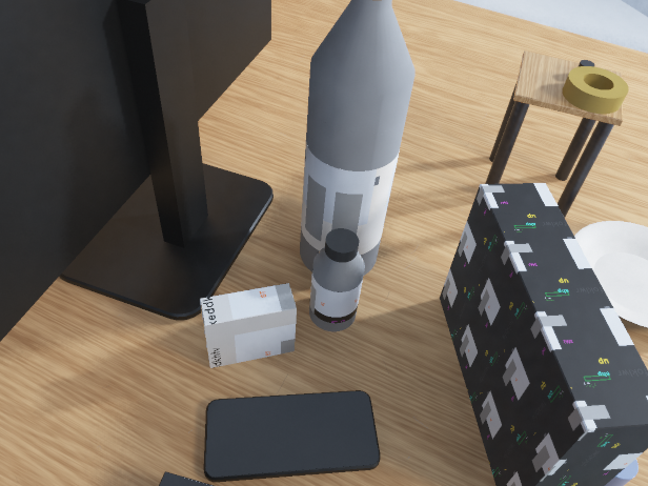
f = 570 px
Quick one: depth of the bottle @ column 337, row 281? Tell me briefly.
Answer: It's 519 millimeters away.
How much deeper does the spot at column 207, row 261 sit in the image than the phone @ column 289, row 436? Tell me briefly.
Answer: Close to 122 millimeters.
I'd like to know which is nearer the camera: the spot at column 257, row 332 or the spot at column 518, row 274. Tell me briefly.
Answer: The spot at column 518, row 274 is nearer the lens.
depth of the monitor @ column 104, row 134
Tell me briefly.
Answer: Its depth is about 470 millimeters.
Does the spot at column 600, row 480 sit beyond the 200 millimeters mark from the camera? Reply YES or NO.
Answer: YES.
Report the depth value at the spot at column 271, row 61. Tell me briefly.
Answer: It's about 916 millimeters away.
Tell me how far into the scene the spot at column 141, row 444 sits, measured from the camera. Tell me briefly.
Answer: Estimated at 485 millimeters.
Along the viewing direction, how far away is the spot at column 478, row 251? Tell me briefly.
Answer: I'd say 503 millimeters.
